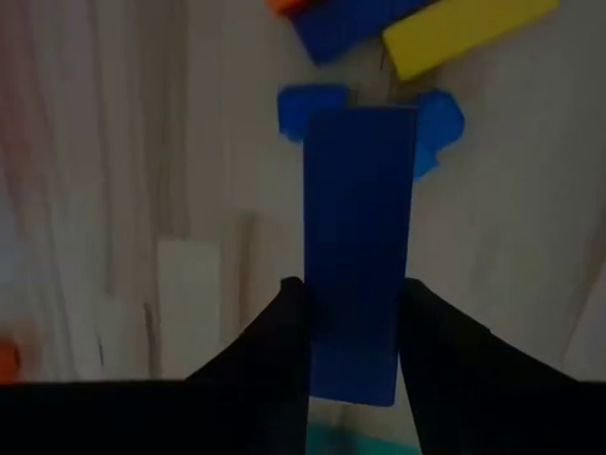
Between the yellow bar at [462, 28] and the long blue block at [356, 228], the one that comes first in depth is the long blue block.
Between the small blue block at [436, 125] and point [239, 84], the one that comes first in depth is the small blue block at [436, 125].
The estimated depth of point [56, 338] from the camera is 31 centimetres.
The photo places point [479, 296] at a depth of 25 centimetres.
